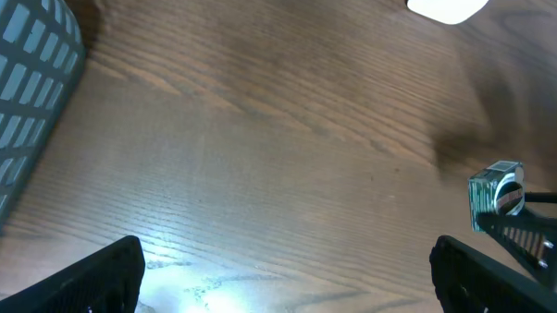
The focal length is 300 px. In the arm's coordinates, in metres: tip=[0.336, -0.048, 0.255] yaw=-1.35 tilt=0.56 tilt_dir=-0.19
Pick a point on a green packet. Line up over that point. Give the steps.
Green packet: at (497, 184)
Going straight down, the gripper lands at: (228, 187)
Gap right in the picture ≈ 0.256 m
Gap up in the picture ≈ 0.009 m
Picture right, in the arm's axes = (cos(yaw), sin(yaw)) = (cos(-1.35), sin(-1.35)) = (0.219, -0.976)
Picture up, in the arm's axes = (-sin(yaw), cos(yaw)) = (0.976, 0.219)
Move = gap right × picture right + gap up × picture up = 0.256 × (0.219, -0.976) + 0.009 × (0.976, 0.219) = (0.065, -0.248) m
Target = tip + move = (0.336, -0.048) + (0.065, -0.248) = (0.401, -0.296) m
Length of the move = √(0.065² + (-0.248)²) = 0.256 m
Lined up before the move (within 0.02 m)? 0.256 ≥ 0.02, so no
